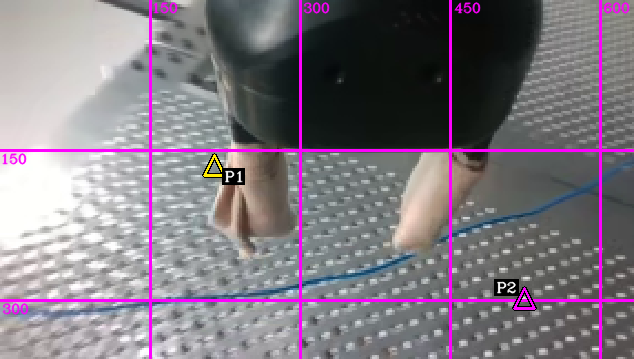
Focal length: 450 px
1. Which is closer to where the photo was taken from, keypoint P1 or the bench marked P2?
the bench marked P2
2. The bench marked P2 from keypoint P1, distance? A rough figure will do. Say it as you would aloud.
thirty-one centimetres
